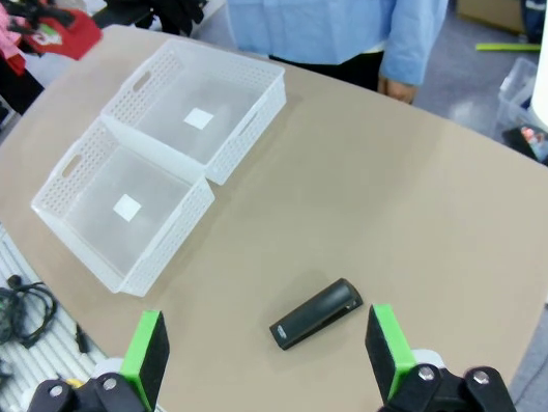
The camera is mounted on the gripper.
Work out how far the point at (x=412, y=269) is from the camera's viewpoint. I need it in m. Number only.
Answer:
0.471
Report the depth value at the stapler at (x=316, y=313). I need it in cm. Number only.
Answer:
42.6
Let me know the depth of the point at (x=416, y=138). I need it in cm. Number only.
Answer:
55.6
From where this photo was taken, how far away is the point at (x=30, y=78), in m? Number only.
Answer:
1.656
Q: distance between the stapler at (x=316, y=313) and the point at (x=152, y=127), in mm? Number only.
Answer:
481
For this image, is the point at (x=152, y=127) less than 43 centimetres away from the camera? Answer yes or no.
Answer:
no
